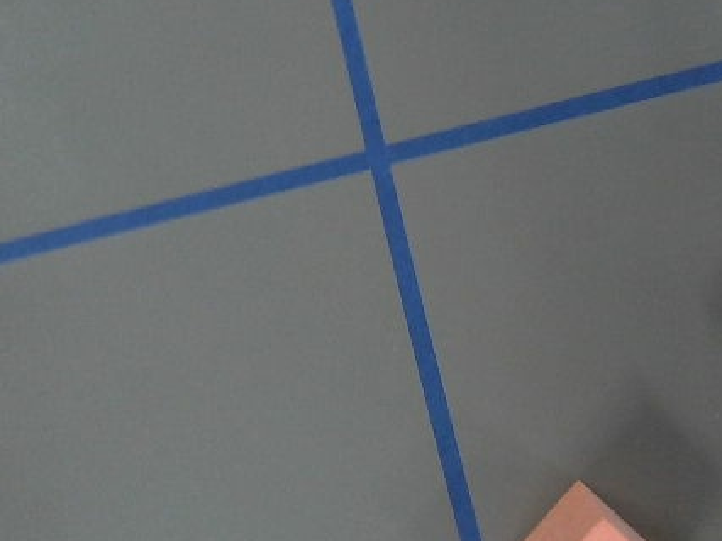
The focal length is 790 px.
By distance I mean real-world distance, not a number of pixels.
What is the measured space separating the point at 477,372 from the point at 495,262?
0.182 ft

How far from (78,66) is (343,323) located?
0.620ft

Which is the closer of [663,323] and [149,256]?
[663,323]

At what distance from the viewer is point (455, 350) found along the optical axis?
39.3 cm

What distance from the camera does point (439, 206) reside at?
39.3 centimetres

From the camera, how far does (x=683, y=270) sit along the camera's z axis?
1.246 ft

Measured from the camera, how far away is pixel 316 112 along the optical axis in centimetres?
40.0

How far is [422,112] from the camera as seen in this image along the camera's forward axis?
39.3cm

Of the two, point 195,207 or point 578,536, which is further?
point 195,207

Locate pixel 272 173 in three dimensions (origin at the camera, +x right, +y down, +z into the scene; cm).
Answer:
(-4.5, -4.9, 40.2)

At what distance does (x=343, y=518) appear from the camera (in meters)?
0.400

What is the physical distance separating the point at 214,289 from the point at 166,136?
0.268 feet

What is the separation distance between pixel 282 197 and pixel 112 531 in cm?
18.6

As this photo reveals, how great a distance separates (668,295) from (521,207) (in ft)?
0.280

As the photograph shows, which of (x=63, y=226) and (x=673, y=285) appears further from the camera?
(x=63, y=226)

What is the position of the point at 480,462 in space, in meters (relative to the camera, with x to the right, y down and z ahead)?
(0.059, 0.095, 0.392)

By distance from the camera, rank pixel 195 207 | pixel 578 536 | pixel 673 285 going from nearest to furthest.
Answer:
pixel 578 536
pixel 673 285
pixel 195 207

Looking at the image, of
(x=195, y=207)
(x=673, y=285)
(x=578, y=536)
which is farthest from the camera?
(x=195, y=207)

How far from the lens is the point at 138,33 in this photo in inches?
16.12

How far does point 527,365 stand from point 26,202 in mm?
267

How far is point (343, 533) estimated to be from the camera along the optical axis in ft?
1.311

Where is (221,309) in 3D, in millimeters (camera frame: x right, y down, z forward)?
(-70, 19, 406)

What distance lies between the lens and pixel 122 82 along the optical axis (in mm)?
411
